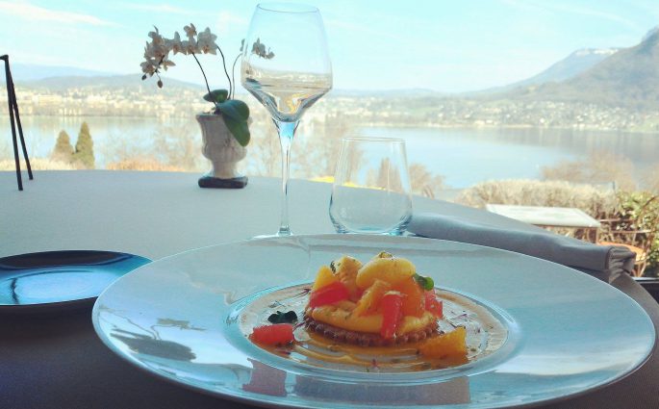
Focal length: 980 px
Prompt: What's the depth to the stone vase?
Response: 1230 millimetres

Prompt: Any idea how far the drinking glass @ (371, 188) is from the stone vase @ (220, 154)?
Response: 419 millimetres

Prompt: Estimate how far the surface at (323, 255) lies from the napkin @ (526, 242) in the physical scene.
Response: 182 millimetres

Prompt: How far into the scene is the napkin, counting from the camera?
Response: 855 millimetres

Prompt: Estimate the distance from the camera to the drinking glass @ (371, 188).
Response: 852 millimetres

Prompt: What's the depth to the surface at (333, 282)?
Response: 719 millimetres

